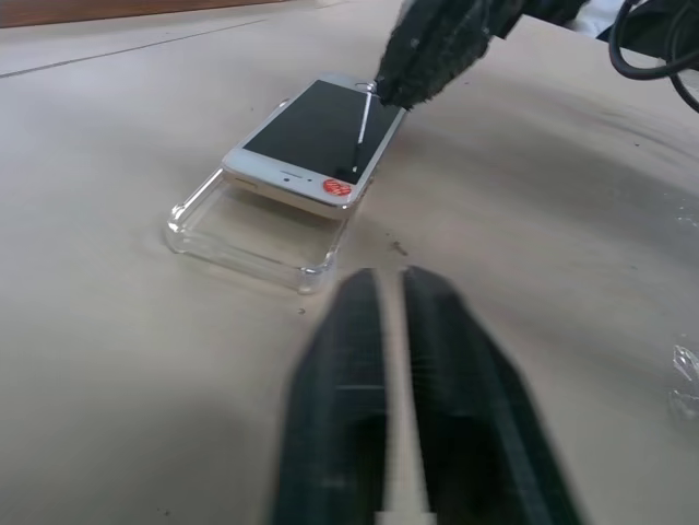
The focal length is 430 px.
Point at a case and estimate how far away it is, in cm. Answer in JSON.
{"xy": [241, 230], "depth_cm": 14.5}
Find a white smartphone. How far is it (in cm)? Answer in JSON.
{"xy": [311, 158], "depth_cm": 16.7}
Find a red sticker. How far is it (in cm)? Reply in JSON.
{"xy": [333, 186], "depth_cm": 15.6}
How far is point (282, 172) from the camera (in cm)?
15.6
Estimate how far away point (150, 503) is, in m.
0.08
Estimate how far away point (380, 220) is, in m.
0.17
